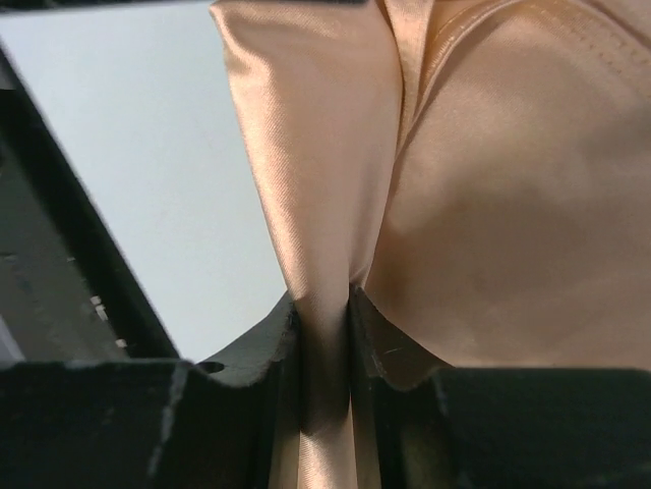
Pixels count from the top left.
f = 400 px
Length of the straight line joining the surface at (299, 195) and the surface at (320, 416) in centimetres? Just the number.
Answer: 6.4
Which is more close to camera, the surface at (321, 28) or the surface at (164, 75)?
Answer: surface at (321, 28)
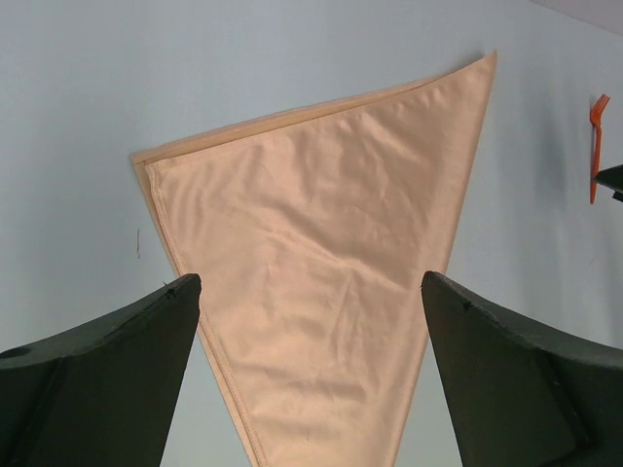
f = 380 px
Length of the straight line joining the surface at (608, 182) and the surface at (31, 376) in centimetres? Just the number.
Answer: 54.6
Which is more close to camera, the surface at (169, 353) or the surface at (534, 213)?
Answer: surface at (169, 353)
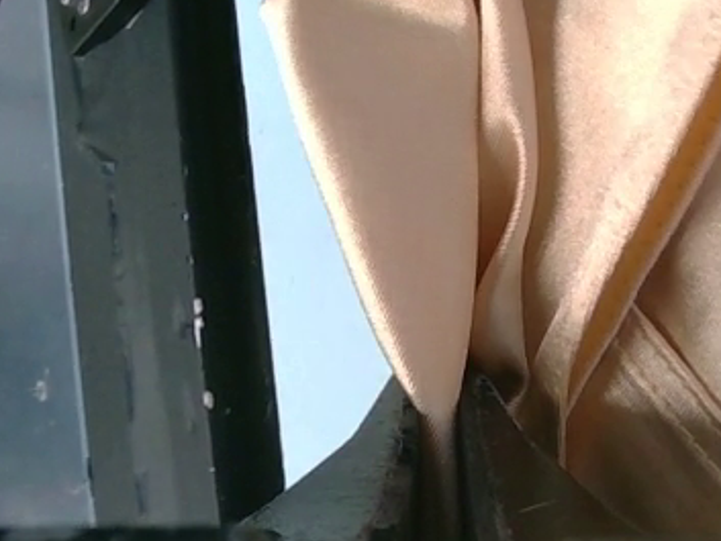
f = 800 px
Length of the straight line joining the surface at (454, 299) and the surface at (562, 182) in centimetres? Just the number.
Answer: 2.8
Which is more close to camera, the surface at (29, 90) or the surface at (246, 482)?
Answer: surface at (246, 482)
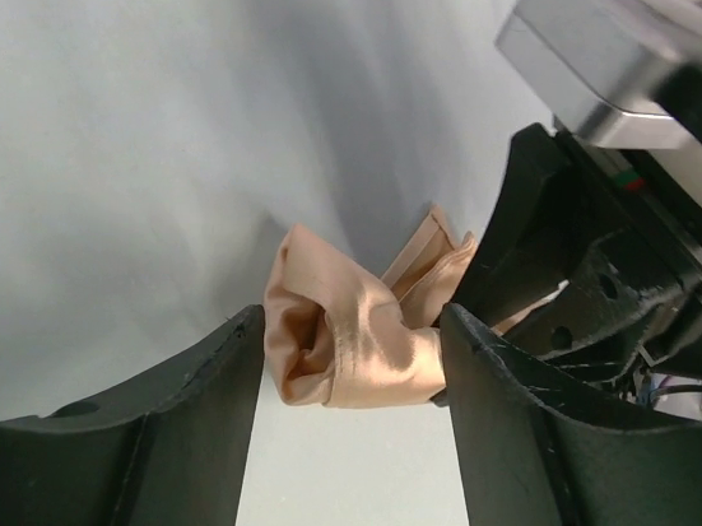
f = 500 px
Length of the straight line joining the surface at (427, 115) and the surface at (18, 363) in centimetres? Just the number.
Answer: 18.6
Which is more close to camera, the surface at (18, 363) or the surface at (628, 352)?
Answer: surface at (18, 363)
